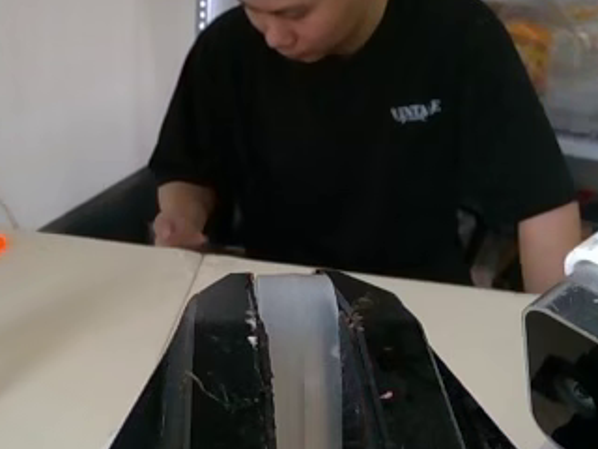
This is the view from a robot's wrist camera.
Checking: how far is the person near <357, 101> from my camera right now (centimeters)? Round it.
95
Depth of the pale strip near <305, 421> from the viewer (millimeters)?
85
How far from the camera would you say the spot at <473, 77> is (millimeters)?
938
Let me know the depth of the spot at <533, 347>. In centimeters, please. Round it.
15
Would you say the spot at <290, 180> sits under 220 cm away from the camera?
yes
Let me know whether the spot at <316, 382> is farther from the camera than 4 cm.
yes
